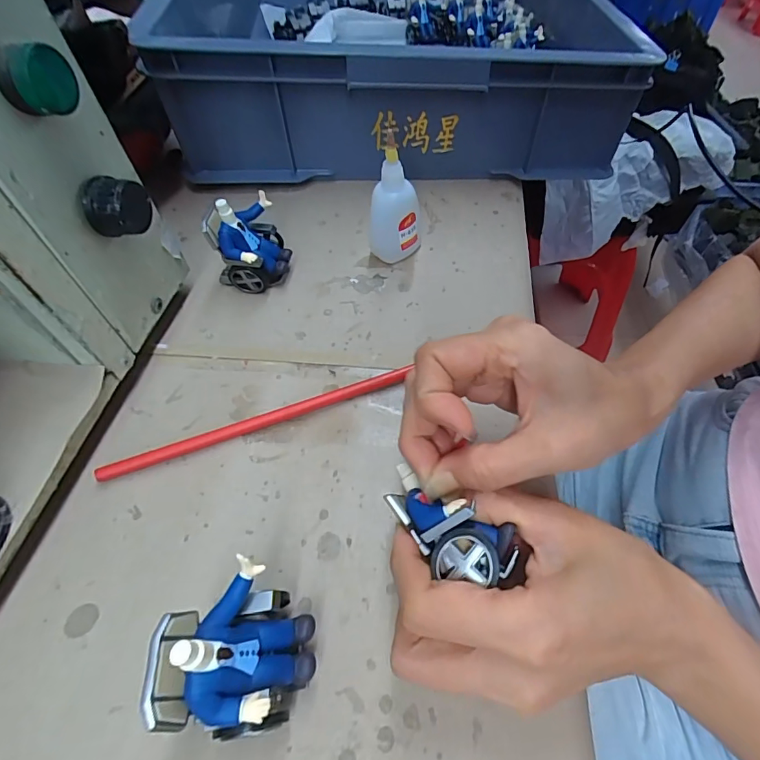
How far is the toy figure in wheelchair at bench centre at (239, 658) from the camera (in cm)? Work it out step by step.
Opposite edges: (238, 554), (237, 736)
Physical size ≈ 7.2 cm
Size in pixels = √((238 − 237)² + (736 − 554)²) = 182 px
Focal length ≈ 450 px
Distance = focal length × physical size / size in pixels = 450 × 7.2 / 182 = 17.8 cm
